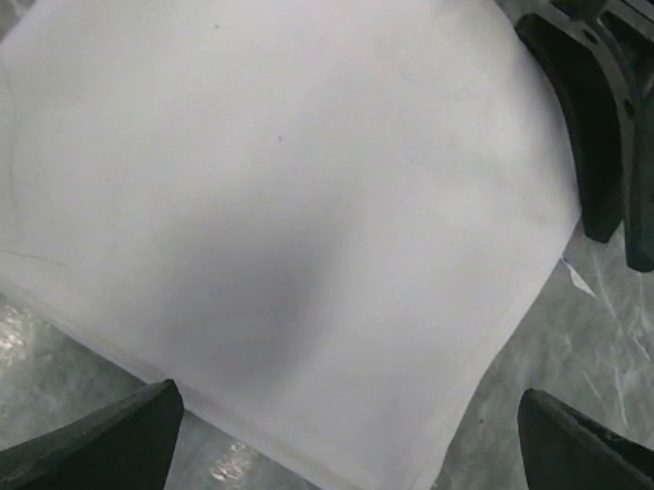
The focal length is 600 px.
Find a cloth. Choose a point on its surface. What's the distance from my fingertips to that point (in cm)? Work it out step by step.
Where the fingertips would meet: pixel (346, 403), depth ≈ 14.9 cm
Cloth: pixel (279, 184), depth ≈ 26.2 cm
Forward = object depth - fingertip depth = 26.2 - 14.9 = 11.3 cm
Right of the fingertips ≈ -3.4 cm
Down from the fingertips ≈ -8.3 cm
Total distance = √(forward² + right² + down²) = √(11.3² + (-3.4)² + (-8.3)²) = 14.4 cm
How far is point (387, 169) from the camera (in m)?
0.28
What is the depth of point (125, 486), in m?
0.12
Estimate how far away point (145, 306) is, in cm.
24.2
